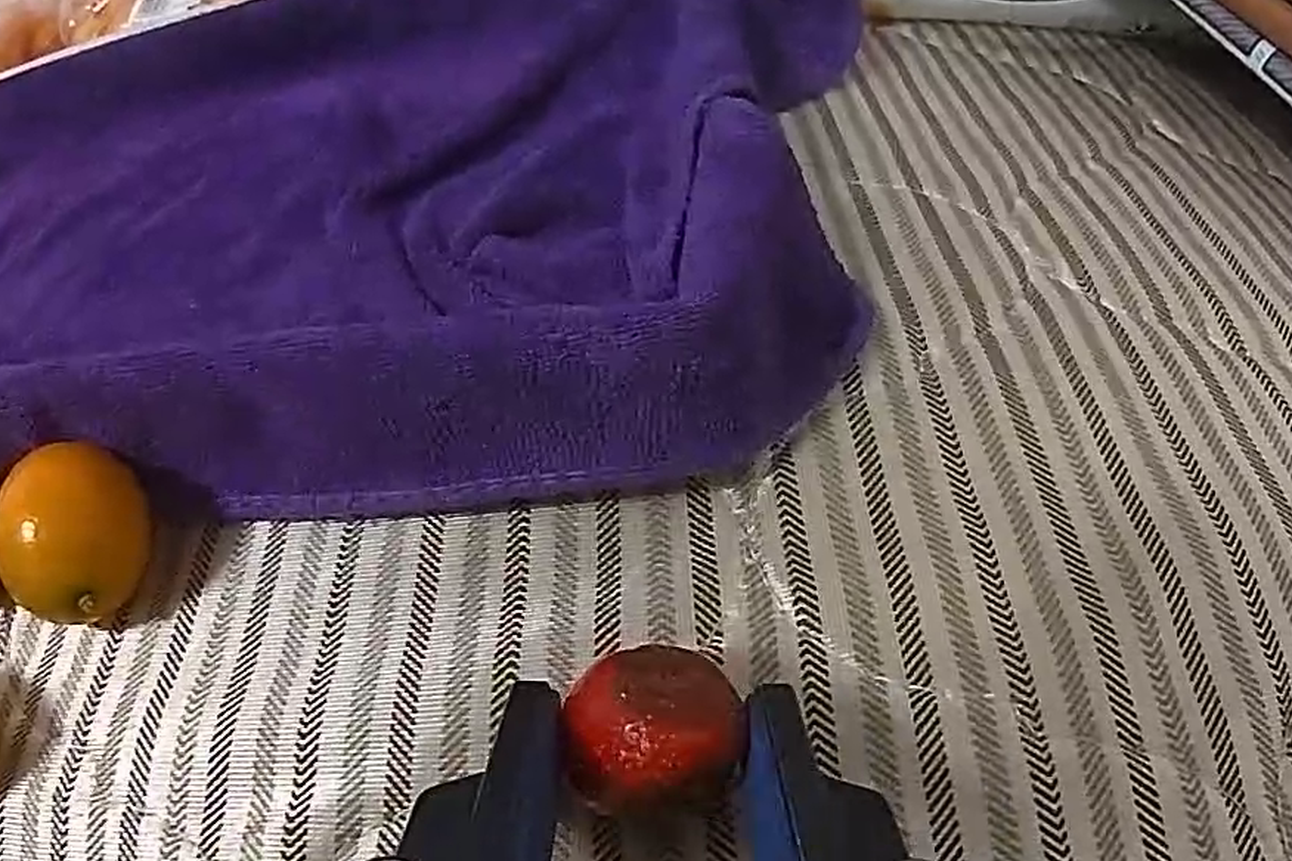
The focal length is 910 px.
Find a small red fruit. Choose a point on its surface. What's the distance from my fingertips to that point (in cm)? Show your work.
Where the fingertips would meet: pixel (658, 730), depth ≈ 12.9 cm
Small red fruit: pixel (651, 727), depth ≈ 10.8 cm
Forward = object depth - fingertip depth = 10.8 - 12.9 = -2.1 cm
Right of the fingertips ≈ -0.1 cm
Down from the fingertips ≈ -0.6 cm
Distance = √(forward² + right² + down²) = √((-2.1)² + (-0.1)² + (-0.6)²) = 2.2 cm
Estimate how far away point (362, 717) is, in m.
0.135
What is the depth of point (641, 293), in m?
0.173
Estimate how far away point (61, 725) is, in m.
0.135
